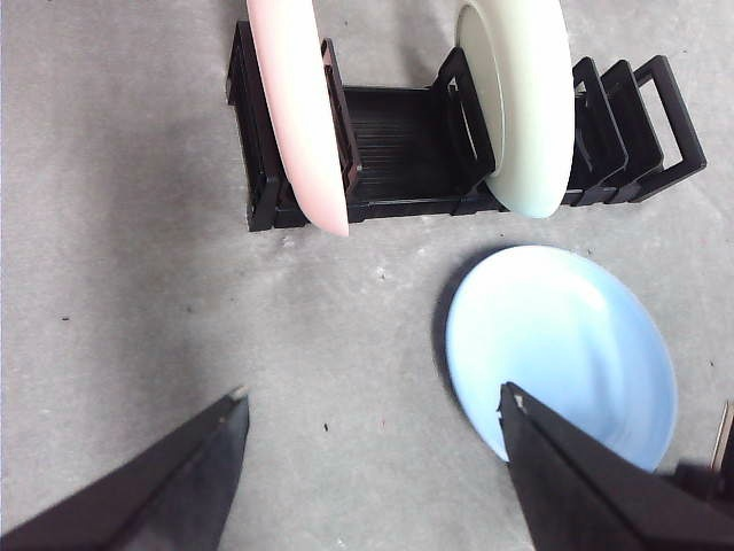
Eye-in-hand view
<question>Give me the direct distance from pixel (162, 510) to the pale green plate at pixel (529, 98).
(a) 51.5 centimetres
(b) 16.3 centimetres
(c) 9.2 centimetres
(d) 29.0 centimetres</question>
<answer>(d) 29.0 centimetres</answer>
<question>Using depth, how far is the grey counter at pixel (126, 288) from the pink plate at pixel (299, 102)?
(a) 18.5 centimetres
(b) 59.3 centimetres
(c) 10.3 centimetres
(d) 33.1 centimetres</question>
<answer>(a) 18.5 centimetres</answer>
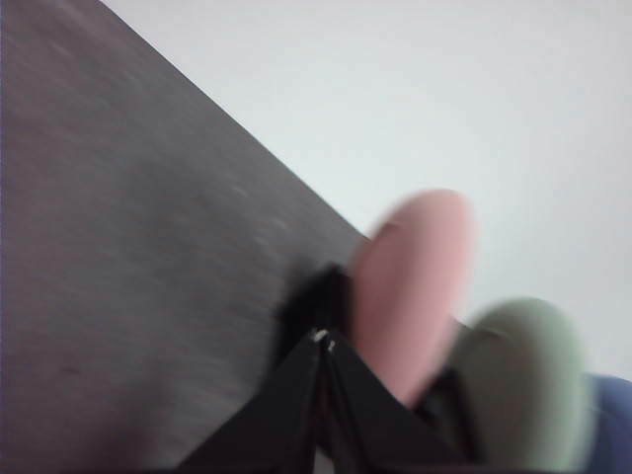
<question>Give me the direct distance from the pink plate at pixel (409, 287) to the green plate at pixel (522, 381).
(a) 69.6 centimetres
(b) 151.2 centimetres
(c) 14.8 centimetres
(d) 32.1 centimetres</question>
<answer>(c) 14.8 centimetres</answer>
<question>Using depth, how far is pixel (434, 243) from pixel (494, 197)?
(a) 112.3 centimetres
(b) 52.9 centimetres</question>
<answer>(b) 52.9 centimetres</answer>
